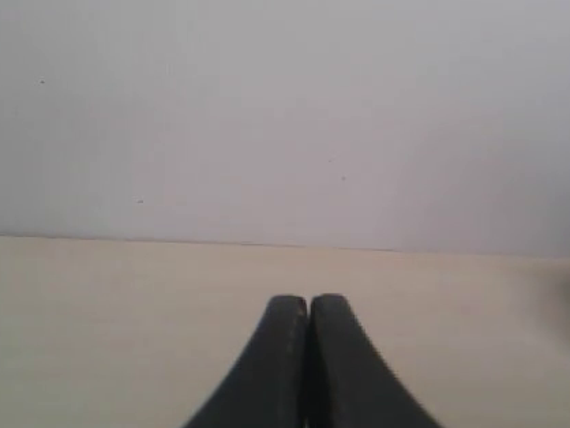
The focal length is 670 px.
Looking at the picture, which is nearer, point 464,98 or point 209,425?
point 209,425

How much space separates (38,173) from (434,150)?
1.325 ft

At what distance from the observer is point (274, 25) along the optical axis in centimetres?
62.7

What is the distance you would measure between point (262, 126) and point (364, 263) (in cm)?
18.0

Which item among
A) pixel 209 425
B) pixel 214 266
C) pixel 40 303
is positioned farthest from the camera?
pixel 214 266

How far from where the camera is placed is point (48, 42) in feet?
2.066

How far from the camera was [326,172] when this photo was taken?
0.696m

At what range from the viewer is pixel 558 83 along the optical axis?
66.1 cm

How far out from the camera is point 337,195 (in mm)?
708

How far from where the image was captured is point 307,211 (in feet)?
2.347

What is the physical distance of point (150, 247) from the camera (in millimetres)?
710

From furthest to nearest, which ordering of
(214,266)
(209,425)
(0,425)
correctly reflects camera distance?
1. (214,266)
2. (0,425)
3. (209,425)

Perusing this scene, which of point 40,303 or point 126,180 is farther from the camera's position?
point 126,180

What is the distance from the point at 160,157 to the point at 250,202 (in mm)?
104

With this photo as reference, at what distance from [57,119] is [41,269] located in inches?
5.73

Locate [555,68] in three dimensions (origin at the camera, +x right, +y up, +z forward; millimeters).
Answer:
(269, 144, 654)

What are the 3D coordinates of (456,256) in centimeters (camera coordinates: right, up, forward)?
(18.8, -4.7, 73.9)

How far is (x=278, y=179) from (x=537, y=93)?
277 mm

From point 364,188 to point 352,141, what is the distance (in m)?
0.056

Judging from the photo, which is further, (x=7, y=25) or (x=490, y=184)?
(x=490, y=184)

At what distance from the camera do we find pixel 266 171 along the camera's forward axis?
2.275ft

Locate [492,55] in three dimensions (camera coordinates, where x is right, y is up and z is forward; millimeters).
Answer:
(204, 156, 646)

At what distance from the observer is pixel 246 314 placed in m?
0.601
